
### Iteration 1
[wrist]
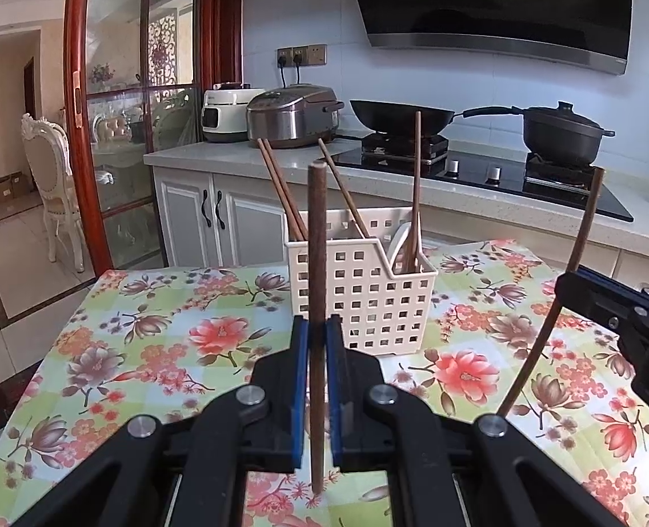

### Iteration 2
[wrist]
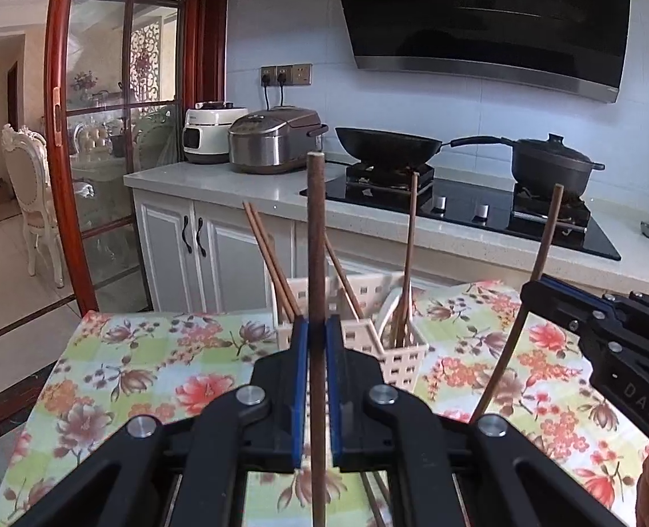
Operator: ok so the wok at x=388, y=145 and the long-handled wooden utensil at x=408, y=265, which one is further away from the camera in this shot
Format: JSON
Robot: {"result": "wok"}
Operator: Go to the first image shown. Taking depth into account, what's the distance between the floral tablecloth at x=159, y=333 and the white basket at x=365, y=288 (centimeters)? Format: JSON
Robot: {"result_cm": 27.0}
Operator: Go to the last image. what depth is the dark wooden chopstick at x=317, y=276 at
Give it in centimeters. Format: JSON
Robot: {"result_cm": 11.8}
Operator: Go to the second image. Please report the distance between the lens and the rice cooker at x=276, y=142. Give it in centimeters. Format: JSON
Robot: {"result_cm": 108.2}
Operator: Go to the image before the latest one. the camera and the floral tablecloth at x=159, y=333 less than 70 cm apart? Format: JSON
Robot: {"result": true}
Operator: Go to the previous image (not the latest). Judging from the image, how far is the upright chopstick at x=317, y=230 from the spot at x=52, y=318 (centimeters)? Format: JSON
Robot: {"result_cm": 209.3}
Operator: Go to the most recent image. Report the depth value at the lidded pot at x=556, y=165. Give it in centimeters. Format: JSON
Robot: {"result_cm": 67.6}
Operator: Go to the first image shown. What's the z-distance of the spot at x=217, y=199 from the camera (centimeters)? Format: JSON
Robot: {"result_cm": 108.9}
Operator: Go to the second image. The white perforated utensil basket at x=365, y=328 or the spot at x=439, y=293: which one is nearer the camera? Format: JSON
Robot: {"result": "white perforated utensil basket at x=365, y=328"}
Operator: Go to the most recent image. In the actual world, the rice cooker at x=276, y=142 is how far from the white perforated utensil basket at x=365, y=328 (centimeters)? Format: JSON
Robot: {"result_cm": 91.4}
